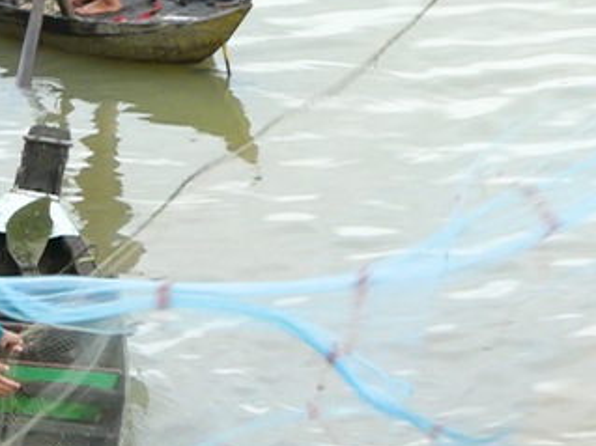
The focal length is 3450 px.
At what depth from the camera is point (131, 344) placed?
658 inches

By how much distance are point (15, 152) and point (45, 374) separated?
700 cm

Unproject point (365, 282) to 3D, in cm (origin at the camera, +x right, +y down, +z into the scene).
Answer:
(30, 27, 1546)

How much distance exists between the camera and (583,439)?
14.9 m

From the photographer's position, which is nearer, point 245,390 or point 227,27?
point 245,390

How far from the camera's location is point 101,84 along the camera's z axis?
23.3m

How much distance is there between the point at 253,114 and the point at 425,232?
394 centimetres

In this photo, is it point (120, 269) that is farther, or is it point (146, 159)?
point (146, 159)

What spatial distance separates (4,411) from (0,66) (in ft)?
32.5

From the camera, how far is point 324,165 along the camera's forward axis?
20.2 m

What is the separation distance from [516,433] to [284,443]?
1.03 meters

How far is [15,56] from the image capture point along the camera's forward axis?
78.7 ft

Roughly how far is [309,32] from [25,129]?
9.82 feet

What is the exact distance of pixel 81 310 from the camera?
13.0m

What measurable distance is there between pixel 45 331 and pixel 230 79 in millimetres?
9065

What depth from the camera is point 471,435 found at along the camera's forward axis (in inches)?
596

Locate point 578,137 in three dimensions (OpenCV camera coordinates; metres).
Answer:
(1.63, -0.50, 20.11)

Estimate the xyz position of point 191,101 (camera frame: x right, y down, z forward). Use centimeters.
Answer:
(-70, -80, 2283)

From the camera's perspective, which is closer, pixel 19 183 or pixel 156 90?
pixel 19 183

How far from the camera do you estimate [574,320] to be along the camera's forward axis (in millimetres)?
16673

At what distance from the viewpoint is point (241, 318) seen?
56.0 feet
